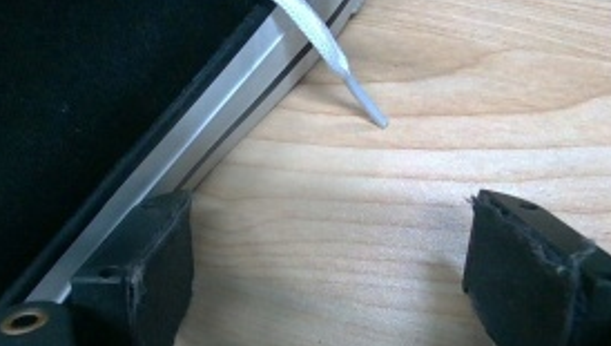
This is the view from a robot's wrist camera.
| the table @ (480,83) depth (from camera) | 141 mm |
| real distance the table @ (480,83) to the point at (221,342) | 100 mm |
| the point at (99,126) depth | 80 mm |
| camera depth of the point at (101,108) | 80 mm |
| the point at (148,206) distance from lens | 83 mm |
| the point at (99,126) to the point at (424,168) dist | 79 mm |
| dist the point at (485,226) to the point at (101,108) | 69 mm |
